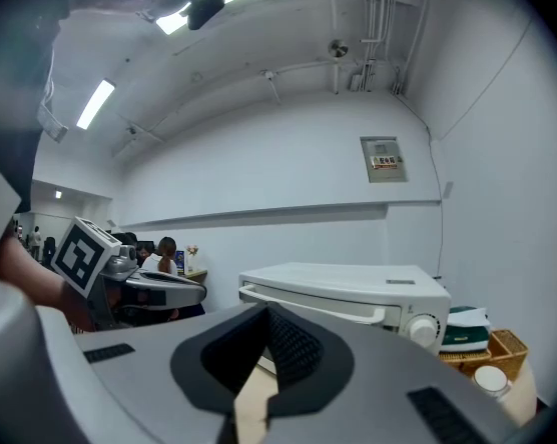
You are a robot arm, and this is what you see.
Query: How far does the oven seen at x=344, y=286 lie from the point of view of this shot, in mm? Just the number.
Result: 238
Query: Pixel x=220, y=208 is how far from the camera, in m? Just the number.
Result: 1.776
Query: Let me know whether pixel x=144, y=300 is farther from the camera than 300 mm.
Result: No.
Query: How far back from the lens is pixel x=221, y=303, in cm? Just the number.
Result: 175.9
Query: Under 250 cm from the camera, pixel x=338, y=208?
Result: Yes.
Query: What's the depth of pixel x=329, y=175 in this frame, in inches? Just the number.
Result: 59.5
